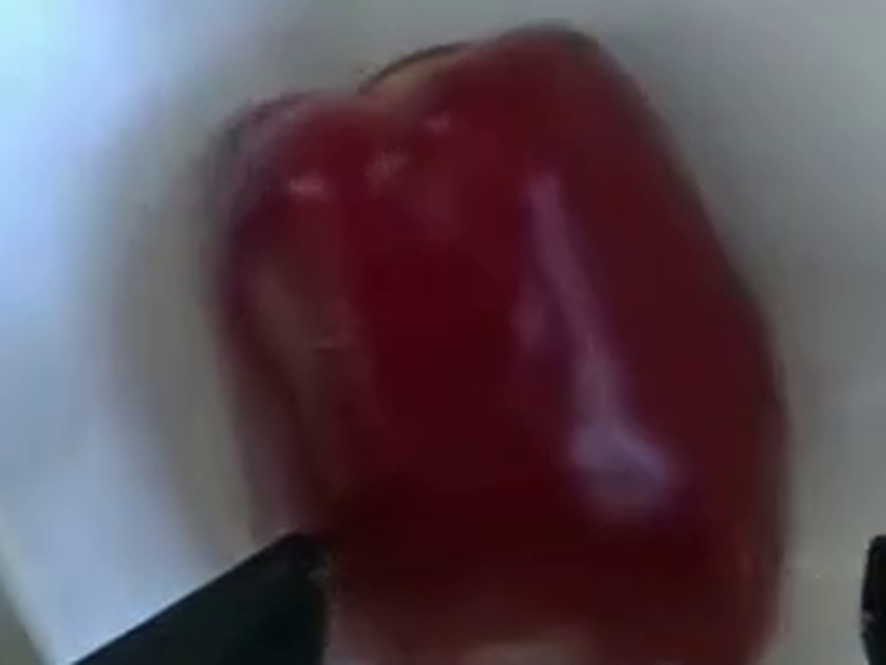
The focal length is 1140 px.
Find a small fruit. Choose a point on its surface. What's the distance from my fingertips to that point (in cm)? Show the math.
Where the fingertips would meet: pixel (592, 577), depth ≈ 11.0 cm
Small fruit: pixel (513, 404), depth ≈ 10.8 cm
Forward = object depth - fingertip depth = 10.8 - 11.0 = -0.2 cm
Right of the fingertips ≈ -0.8 cm
Down from the fingertips ≈ -1.7 cm
Total distance = √(forward² + right² + down²) = √((-0.2)² + (-0.8)² + (-1.7)²) = 1.9 cm
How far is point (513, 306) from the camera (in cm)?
10.6
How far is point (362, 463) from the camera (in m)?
0.113
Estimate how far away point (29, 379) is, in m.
0.121
